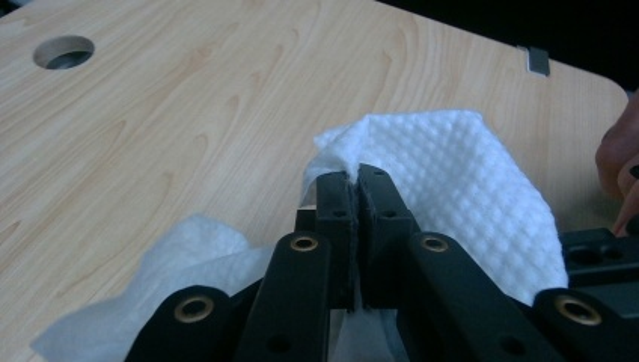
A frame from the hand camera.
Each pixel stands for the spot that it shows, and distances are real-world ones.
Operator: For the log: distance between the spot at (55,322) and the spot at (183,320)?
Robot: Best guess: 18.5 centimeters.
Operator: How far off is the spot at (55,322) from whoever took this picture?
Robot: It's about 18.1 centimeters away.
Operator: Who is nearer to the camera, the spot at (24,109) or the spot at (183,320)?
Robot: Going with the spot at (183,320).
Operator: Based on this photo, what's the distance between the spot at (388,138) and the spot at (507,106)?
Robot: Around 23.8 centimeters.
